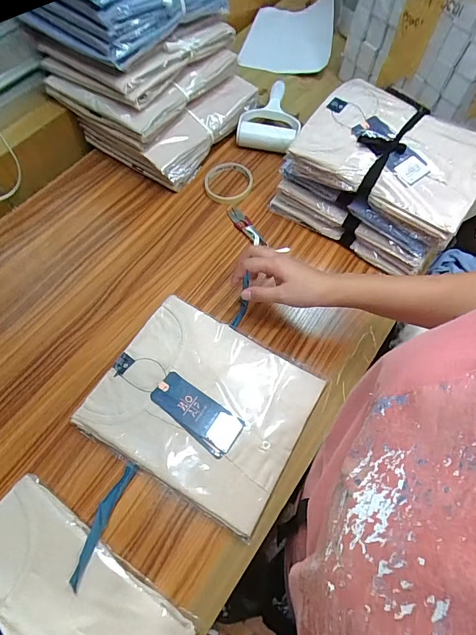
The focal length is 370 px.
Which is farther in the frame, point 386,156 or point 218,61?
point 218,61

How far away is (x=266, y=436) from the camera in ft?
1.487

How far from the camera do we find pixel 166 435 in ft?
1.489

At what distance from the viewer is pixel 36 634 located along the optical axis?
36.6cm

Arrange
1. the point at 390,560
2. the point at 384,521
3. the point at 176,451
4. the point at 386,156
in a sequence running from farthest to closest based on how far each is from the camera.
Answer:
the point at 386,156, the point at 176,451, the point at 384,521, the point at 390,560

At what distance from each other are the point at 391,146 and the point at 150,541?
1.945 ft

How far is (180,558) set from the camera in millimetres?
418

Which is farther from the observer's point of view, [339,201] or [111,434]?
[339,201]

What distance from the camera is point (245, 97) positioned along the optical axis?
2.243ft

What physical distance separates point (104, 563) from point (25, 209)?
0.547 m

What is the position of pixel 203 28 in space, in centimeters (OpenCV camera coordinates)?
(-5.4, -45.3, 58.1)

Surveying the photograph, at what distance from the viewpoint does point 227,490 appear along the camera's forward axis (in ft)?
1.418

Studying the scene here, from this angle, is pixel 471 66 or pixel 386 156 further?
pixel 471 66

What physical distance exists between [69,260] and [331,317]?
0.414 m

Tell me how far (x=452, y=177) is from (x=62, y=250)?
58.1 centimetres

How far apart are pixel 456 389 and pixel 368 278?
0.785ft

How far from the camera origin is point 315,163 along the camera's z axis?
0.525 meters

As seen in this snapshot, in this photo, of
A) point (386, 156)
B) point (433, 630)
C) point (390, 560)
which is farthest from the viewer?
point (386, 156)

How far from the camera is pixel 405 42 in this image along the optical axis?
0.632 meters

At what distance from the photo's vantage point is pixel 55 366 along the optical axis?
51.4cm

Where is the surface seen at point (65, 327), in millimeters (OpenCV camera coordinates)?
(-248, 14, 533)

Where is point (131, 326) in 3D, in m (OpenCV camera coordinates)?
(-0.157, 0.013, 0.547)

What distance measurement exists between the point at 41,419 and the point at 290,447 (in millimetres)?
323
